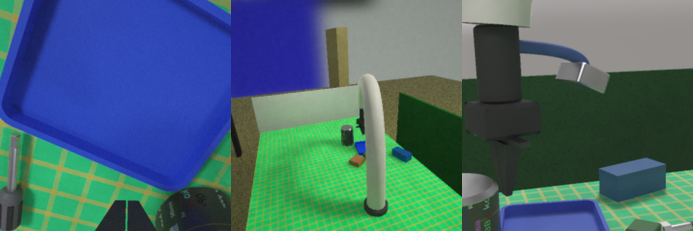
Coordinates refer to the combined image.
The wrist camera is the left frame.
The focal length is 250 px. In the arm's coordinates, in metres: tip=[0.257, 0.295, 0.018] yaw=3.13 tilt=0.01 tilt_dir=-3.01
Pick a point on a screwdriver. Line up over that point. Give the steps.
Screwdriver: pixel (11, 191)
Going straight down, the gripper lands at: (127, 146)
Error right in the picture ≈ -0.092 m
Error up in the picture ≈ -0.037 m
Picture right, in the arm's axes = (cos(yaw), sin(yaw)) = (cos(3.13), sin(3.13)) = (-1.000, 0.012)
Picture up, in the arm's axes = (-sin(yaw), cos(yaw)) = (-0.012, -1.000)
Move = error right × picture right + error up × picture up = -0.092 × (-1.000, 0.012) + (-0.037) × (-0.012, -1.000) = (0.092, 0.036) m
Goal = tip + move = (0.257, 0.295) + (0.092, 0.036) = (0.349, 0.331) m
Length of the move = √(0.092² + 0.036²) = 0.099 m
Already lined up (within 0.02 m)? 0.099 ≥ 0.02, so no
